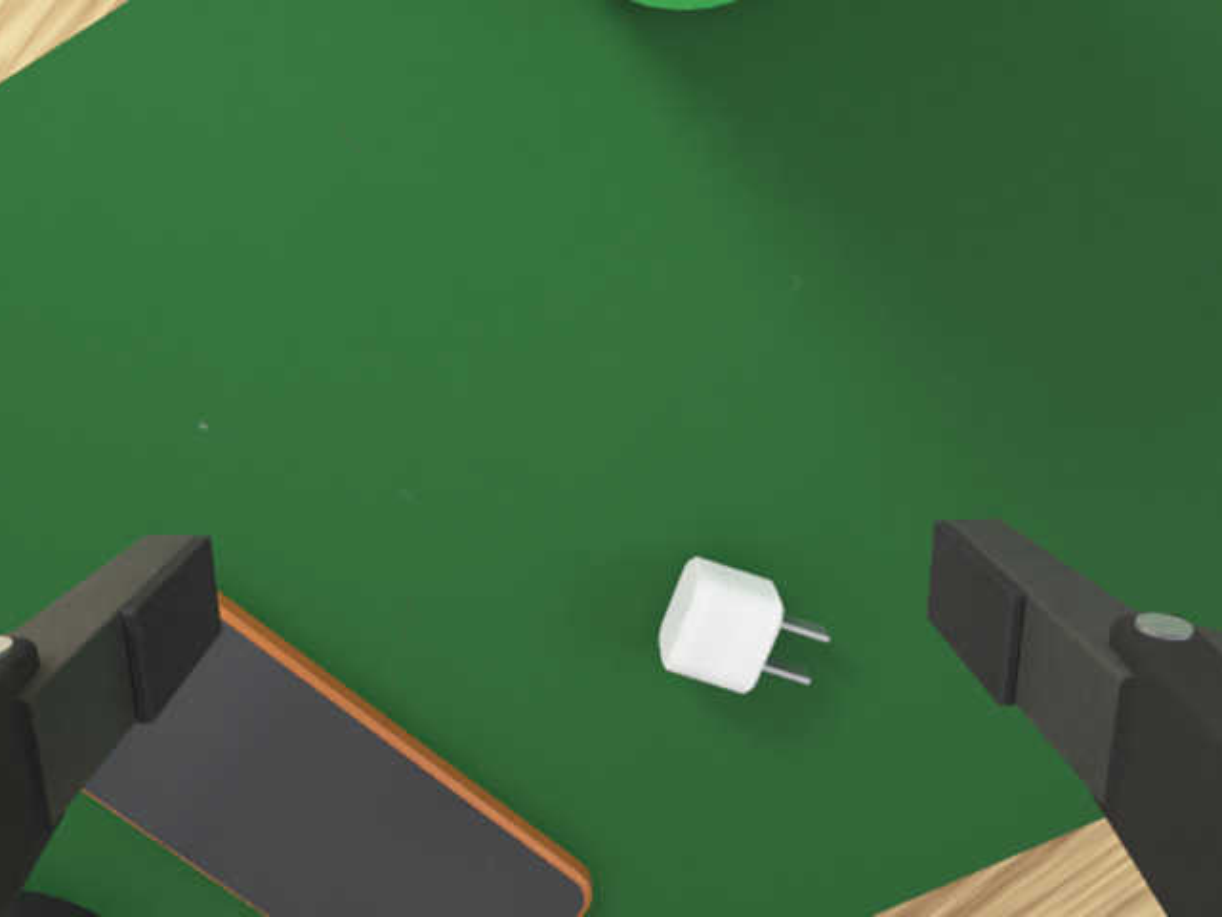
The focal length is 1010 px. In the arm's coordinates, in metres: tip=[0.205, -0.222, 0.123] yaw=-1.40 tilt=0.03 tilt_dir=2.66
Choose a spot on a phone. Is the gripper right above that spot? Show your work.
Phone: at (323, 799)
Spot straight below the gripper: (578, 368)
Offset right in the image ≈ -0.072 m
Offset up in the image ≈ -0.118 m
Image right, in the arm's axes = (cos(yaw), sin(yaw)) = (cos(-1.40), sin(-1.40)) = (0.170, -0.985)
Image up, in the arm's axes = (-sin(yaw), cos(yaw)) = (0.985, 0.170)
Move = offset right × image right + offset up × image up = -0.072 × (0.170, -0.985) + (-0.118) × (0.985, 0.170) = (-0.128, 0.051) m
Target = tip + move = (0.205, -0.222) + (-0.128, 0.051) = (0.077, -0.171) m
Distance to move = √((-0.128)² + 0.051²) = 0.138 m
Lined up (within 0.02 m)? 0.138 ≥ 0.02, so no
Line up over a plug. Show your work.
Plug: at (728, 627)
Spot straight below the gripper: (578, 368)
Offset right in the image ≈ 0.036 m
Offset up in the image ≈ -0.060 m
Image right, in the arm's axes = (cos(yaw), sin(yaw)) = (cos(-1.40), sin(-1.40)) = (0.170, -0.985)
Image up, in the arm's axes = (-sin(yaw), cos(yaw)) = (0.985, 0.170)
Move = offset right × image right + offset up × image up = 0.036 × (0.170, -0.985) + (-0.060) × (0.985, 0.170) = (-0.053, -0.046) m
Target = tip + move = (0.205, -0.222) + (-0.053, -0.046) = (0.152, -0.268) m
Distance to move = √((-0.053)² + (-0.046)²) = 0.070 m
Lined up already (within 0.02 m)? 0.070 ≥ 0.02, so no
